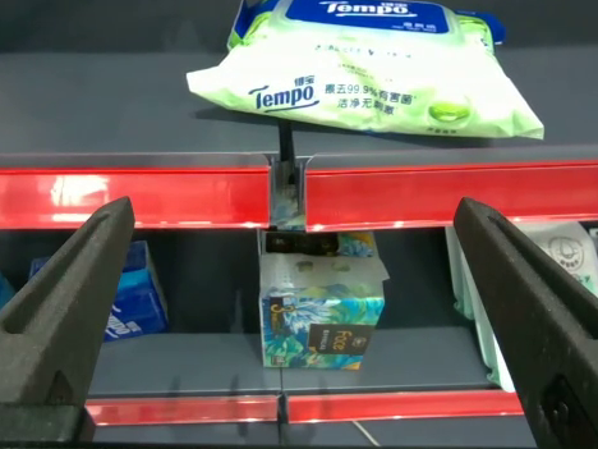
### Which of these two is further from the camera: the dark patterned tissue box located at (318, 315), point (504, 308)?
The dark patterned tissue box located at (318, 315), it's more distant.

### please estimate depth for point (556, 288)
Its depth is about 9.3 centimetres.

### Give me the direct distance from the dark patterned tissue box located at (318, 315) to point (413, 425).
About 28.5 centimetres apart.

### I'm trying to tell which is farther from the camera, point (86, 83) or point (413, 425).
Point (413, 425) is the farther one.

